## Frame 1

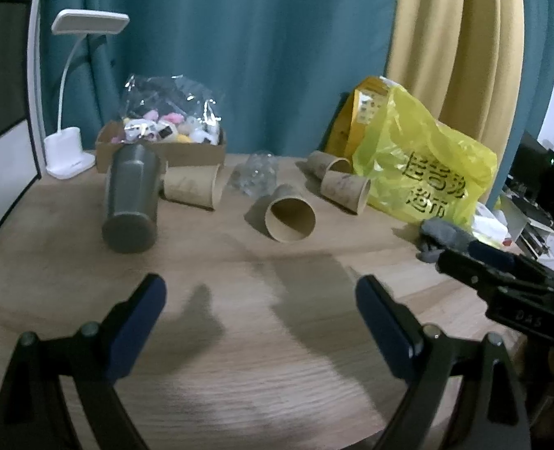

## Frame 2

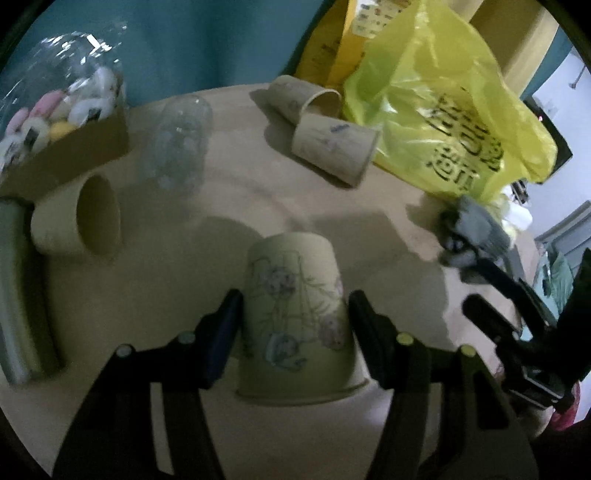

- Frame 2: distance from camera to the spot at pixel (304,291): 97 millimetres
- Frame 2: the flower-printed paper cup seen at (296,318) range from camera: 89 millimetres
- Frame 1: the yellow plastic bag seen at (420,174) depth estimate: 466 millimetres
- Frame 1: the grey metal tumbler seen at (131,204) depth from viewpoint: 250 millimetres
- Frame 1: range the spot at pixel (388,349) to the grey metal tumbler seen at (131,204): 275 millimetres
